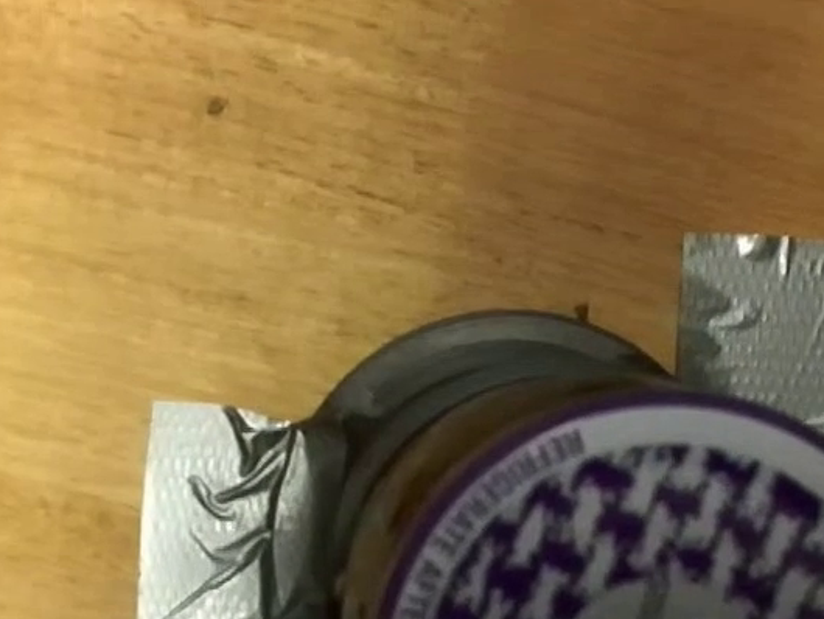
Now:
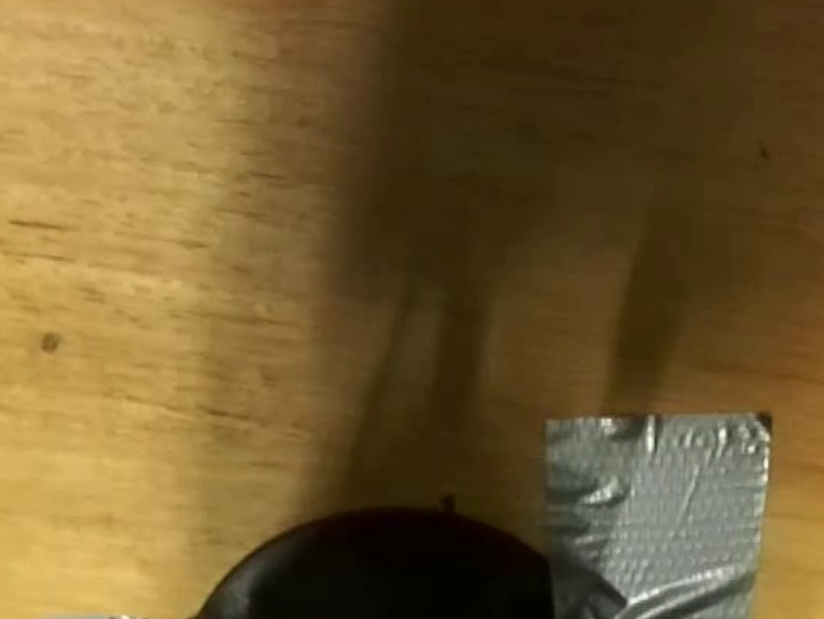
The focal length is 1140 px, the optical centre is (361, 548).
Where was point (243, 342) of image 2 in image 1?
[400, 125]
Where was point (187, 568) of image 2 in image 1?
[311, 360]
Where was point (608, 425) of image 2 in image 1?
[743, 243]
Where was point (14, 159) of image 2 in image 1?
out of view
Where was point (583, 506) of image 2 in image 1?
[716, 327]
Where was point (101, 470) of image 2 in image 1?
[242, 244]
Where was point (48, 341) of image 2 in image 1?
[214, 105]
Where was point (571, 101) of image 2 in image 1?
out of view
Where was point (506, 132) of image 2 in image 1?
out of view
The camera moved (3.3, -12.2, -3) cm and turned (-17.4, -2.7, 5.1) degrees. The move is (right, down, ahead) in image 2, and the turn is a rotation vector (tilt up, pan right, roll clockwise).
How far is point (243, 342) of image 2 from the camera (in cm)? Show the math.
Same point in image 1: (400, 125)
Lens distortion: small
Corrected for the turn = (400, 125) rotated by (17.4, 2.7, -5.1) degrees = (404, -341)
Disparity in y = -341 − 342 = -683 px
Pixels from centre = -341 − 548 = -889 px
Depth = (focal length × move down − pixels from centre × move ahead) / disparity = (1140 × (-12.2) − (-889) × (-3)) / (-683) = (-13908 − 2667) / (-683) = -16575 / (-683) = 24.3 cm
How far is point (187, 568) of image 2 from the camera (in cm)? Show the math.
Same point in image 1: (311, 360)
Lens distortion: small
Corrected for the turn = (311, 360) rotated by (17.4, 2.7, -5.1) degrees = (328, -22)
Disparity in y = -22 − 568 = -590 px
Pixels from centre = -22 − 548 = -570 px
Depth = (focal length × move down − pixels from centre × move ahead) / disparity = (1140 × (-12.2) − (-570) × (-3)) / (-590) = (-13908 − 1710) / (-590) = -15618 / (-590) = 26.5 cm
